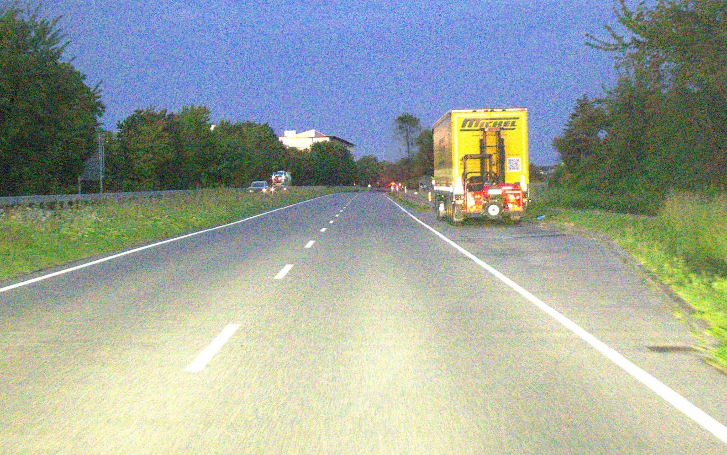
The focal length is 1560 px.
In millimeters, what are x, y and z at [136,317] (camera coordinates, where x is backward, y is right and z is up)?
(-17465, -2521, -992)

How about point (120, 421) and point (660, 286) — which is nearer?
point (120, 421)

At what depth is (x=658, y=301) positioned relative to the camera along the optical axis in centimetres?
1981

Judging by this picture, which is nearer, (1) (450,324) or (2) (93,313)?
(1) (450,324)

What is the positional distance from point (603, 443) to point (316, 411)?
2.13 metres

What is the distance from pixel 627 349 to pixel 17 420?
6.31m

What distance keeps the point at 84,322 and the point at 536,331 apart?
4857mm

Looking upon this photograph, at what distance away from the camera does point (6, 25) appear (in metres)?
78.9

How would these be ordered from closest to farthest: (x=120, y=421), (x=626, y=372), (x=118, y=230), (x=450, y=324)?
(x=120, y=421), (x=626, y=372), (x=450, y=324), (x=118, y=230)

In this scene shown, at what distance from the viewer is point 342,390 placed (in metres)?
11.6

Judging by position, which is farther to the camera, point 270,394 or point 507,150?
point 507,150

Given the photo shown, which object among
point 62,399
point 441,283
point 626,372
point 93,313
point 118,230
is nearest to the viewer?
point 62,399

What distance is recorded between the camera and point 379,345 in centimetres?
1471

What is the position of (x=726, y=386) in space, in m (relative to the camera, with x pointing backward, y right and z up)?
(-11.79, 2.74, -1.19)

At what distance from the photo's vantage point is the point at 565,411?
34.5 ft

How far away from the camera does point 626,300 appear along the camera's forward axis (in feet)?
65.4

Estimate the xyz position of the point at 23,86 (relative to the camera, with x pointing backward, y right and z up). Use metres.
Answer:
(-79.17, -17.15, 7.07)

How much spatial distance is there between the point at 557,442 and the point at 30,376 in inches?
187

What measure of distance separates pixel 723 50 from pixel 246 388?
44.9 meters

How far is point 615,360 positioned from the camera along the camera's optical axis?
13399 mm

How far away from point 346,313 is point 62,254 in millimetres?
10759

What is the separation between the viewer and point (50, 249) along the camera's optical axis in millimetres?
27484

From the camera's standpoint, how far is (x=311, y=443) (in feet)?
30.8
